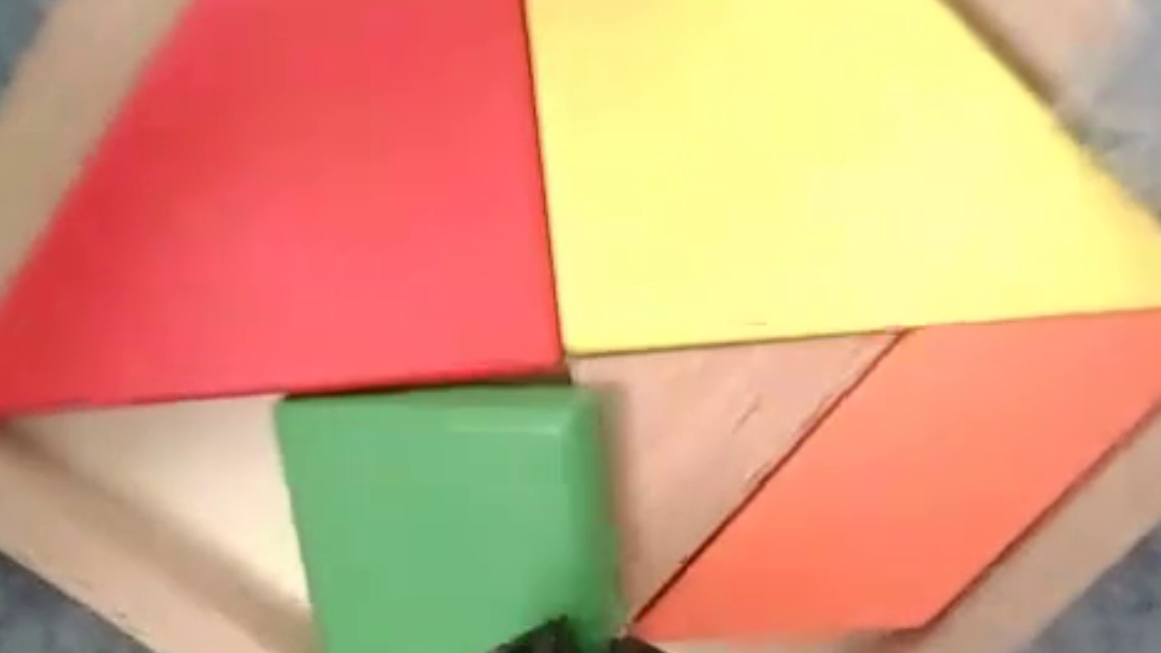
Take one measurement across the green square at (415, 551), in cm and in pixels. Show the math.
True span ≈ 3.5 cm
Edge pixels: (302, 560), (616, 536)
Span in the image = sqrt((616 - 302)^2 + (560 - 536)^2) = 315 px
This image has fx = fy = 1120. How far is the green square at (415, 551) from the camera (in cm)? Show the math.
Distance = focal length * true span / span in the image = 1120 * 3.5 / 315 = 12.4 cm
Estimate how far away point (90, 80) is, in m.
0.107
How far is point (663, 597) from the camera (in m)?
0.126
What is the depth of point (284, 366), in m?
0.116
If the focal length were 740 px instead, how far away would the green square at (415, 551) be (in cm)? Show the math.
Distance = focal length * true span / span in the image = 740 * 3.5 / 315 = 8.2 cm
